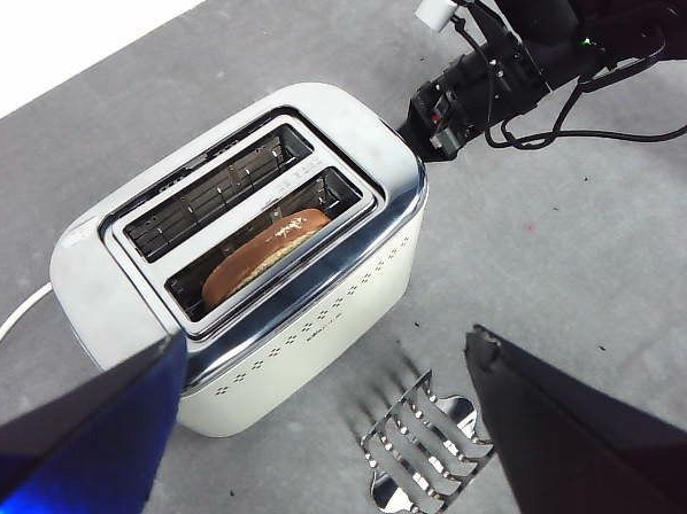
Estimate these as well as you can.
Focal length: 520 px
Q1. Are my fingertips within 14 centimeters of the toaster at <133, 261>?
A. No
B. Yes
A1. A. No

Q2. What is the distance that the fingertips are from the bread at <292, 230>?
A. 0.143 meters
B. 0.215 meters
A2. B. 0.215 meters

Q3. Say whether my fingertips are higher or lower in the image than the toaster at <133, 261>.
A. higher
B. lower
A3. B. lower

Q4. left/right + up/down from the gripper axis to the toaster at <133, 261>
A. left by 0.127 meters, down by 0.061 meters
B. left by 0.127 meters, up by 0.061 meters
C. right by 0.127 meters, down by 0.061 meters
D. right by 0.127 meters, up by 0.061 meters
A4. A. left by 0.127 meters, down by 0.061 meters

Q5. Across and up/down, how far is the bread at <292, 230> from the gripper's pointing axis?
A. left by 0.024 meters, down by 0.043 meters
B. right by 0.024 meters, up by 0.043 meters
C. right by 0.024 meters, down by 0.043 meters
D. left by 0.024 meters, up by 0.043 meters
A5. A. left by 0.024 meters, down by 0.043 meters

